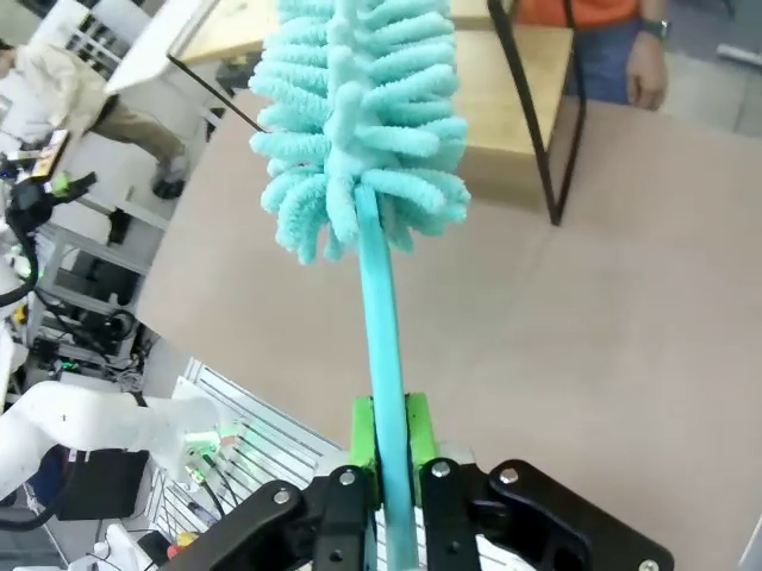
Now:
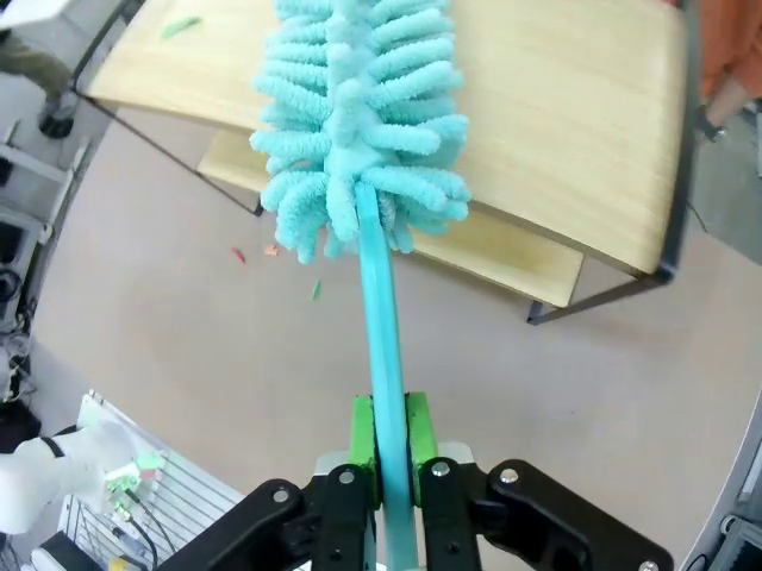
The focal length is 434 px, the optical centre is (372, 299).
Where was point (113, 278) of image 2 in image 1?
[211, 257]
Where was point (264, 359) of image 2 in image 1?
[329, 297]
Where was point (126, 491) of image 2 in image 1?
[204, 457]
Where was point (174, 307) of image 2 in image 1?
[259, 269]
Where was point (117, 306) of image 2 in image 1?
[213, 277]
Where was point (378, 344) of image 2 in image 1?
moved
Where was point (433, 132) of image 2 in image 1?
moved
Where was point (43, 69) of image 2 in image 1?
[152, 136]
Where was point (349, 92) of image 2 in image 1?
moved
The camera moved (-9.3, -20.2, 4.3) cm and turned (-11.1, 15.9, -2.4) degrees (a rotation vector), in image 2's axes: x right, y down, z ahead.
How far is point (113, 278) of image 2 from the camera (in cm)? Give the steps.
Match in image 1: (211, 257)
Lens distortion: too large to triangulate
Depth ≈ 58.7 cm
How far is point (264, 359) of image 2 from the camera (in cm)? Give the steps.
Match in image 1: (329, 297)
Lens distortion: small
With the camera's turn undone = (329, 297) rotated by (11.1, -15.9, 2.4) degrees = (200, 203)
Parallax in y = 203 − 359 = -156 px
Pixels from centre = 203 − 299 = -96 px
Depth = (focal length × move down − pixels from centre × move ahead) ÷ parallax = (434 × (-20.2) − (-96) × 4.3) ÷ (-156) = (-8766.8 − (-412.8)) ÷ (-156) = -8354 ÷ (-156) = 53.6 cm
